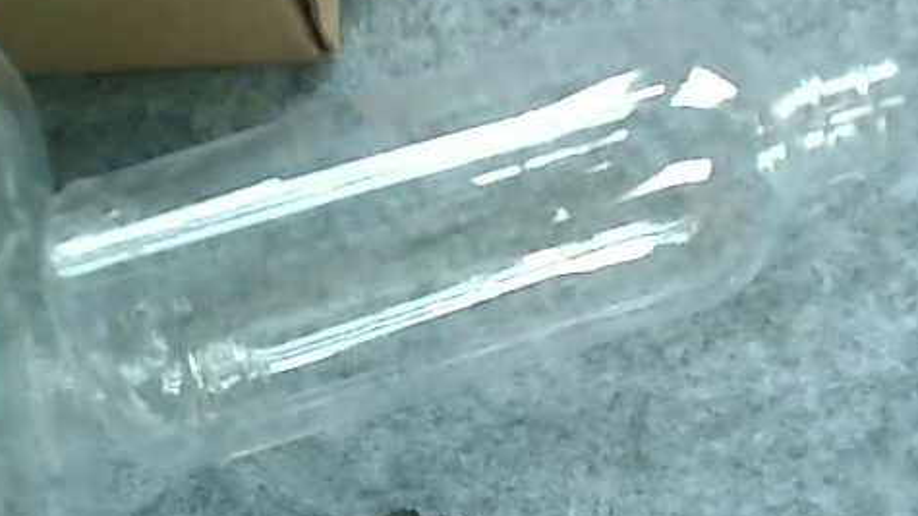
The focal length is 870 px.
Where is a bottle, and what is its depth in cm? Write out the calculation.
Pixel: (256, 286)
Endpoints: (66, 346), (898, 80)
Size in the image = √((898 − 66)² + (346 − 80)²) = 873 px
Actual size ≈ 14.2 cm
Distance = focal length × actual size / size in the image = 870 × 14.2 / 873 = 14.2 cm
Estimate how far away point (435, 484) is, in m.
0.14
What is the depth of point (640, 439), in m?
0.14
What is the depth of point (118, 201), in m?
0.14
